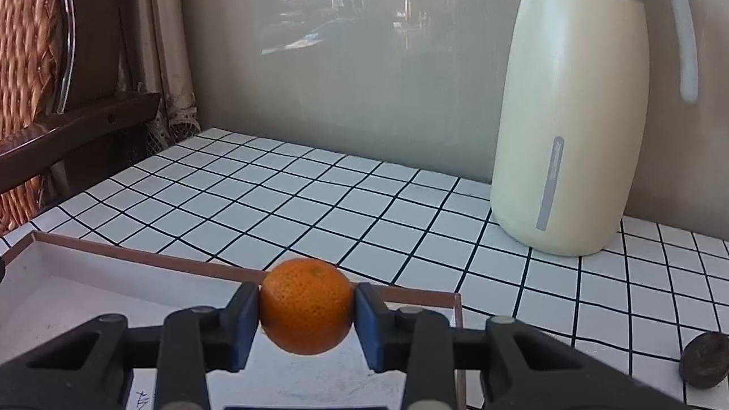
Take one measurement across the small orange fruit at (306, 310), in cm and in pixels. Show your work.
Actual size ≈ 3.2 cm
Endpoints: (306, 258), (306, 354)
Size in pixels = 354 - 258 = 96 px
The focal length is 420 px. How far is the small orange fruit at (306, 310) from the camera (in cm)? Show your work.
Depth = focal length × actual size / size in pixels = 420 × 3.2 / 96 = 14.0 cm
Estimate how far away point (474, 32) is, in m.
0.41
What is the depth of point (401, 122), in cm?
49.9
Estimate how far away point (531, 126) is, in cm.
28.9
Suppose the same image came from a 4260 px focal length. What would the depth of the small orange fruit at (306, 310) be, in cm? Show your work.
Depth = focal length × actual size / size in pixels = 4260 × 3.2 / 96 = 142.0 cm
